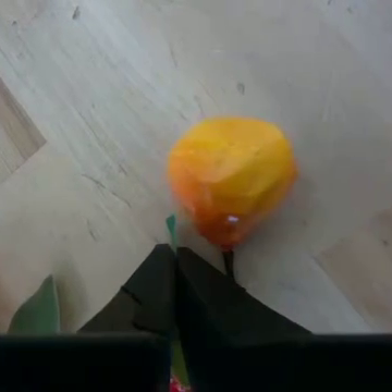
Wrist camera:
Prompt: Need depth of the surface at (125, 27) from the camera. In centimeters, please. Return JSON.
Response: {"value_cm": 10.9}

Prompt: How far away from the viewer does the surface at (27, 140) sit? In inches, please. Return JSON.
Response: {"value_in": 4.4}

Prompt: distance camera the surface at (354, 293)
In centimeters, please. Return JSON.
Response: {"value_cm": 10.6}

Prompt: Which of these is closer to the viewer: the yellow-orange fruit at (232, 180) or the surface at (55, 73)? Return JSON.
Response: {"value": "yellow-orange fruit at (232, 180)"}

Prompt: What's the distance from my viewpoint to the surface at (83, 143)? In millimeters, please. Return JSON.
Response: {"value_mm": 110}

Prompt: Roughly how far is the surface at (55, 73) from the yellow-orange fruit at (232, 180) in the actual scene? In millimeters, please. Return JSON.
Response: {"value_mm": 71}

